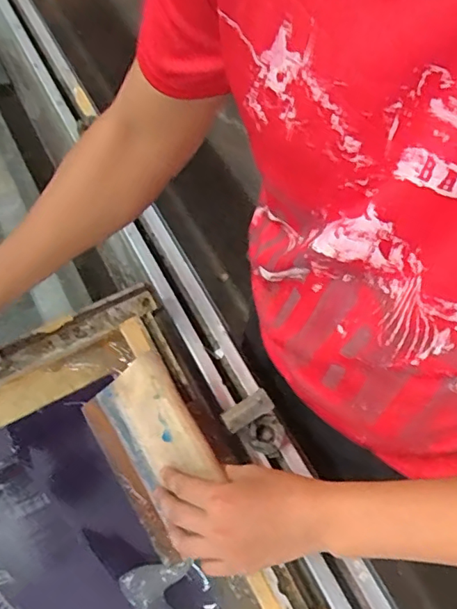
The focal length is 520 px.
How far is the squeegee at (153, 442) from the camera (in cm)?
51.8
